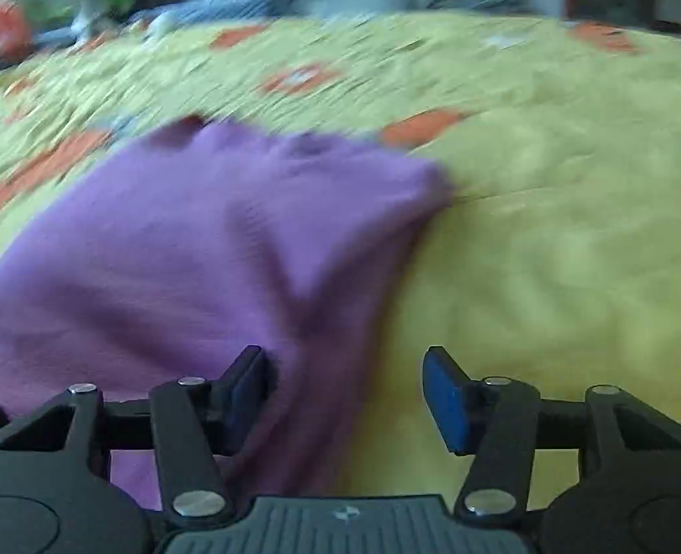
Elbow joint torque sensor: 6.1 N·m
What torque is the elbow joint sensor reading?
The elbow joint torque sensor reads 6.1 N·m.
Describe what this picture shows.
A crumpled purple cloth lies on a yellow bedspread with orange patches, with a black gripper in the foreground.
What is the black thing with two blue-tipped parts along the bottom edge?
a gripper
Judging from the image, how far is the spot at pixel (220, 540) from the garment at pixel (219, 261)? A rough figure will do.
Approximately 16 cm
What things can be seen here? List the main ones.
purple cloth, yellow patterned bedspread, black gripper
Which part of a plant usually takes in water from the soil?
the roots
